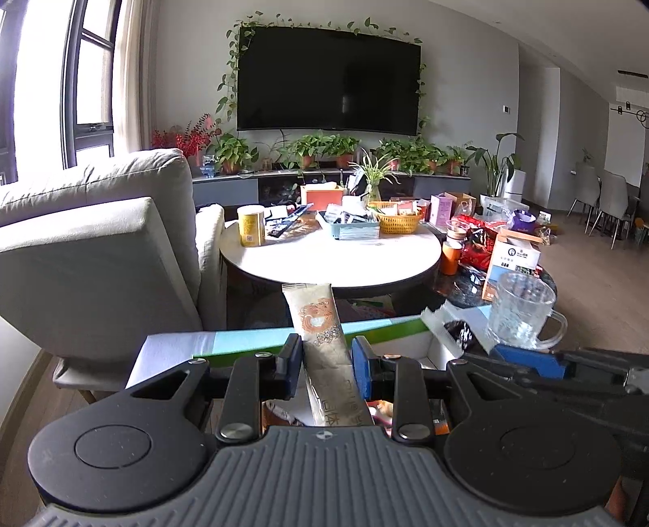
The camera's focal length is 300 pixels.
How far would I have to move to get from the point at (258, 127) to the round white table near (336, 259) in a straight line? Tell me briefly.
approx 1.89 m
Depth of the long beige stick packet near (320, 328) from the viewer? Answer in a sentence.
It's roughly 0.15 m from the lens.
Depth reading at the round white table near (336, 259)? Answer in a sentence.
The round white table near (336, 259) sits about 0.85 m away.
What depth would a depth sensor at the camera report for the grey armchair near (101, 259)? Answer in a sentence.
The camera is 0.39 m from the grey armchair near (101, 259).
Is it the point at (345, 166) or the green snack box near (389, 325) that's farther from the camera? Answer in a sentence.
The point at (345, 166) lies farther out.
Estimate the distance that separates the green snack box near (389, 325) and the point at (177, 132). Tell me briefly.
About 2.47 m, straight-line.
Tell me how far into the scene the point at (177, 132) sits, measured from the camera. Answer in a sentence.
That's 2.08 m.
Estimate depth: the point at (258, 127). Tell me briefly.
Depth: 2.24 m.
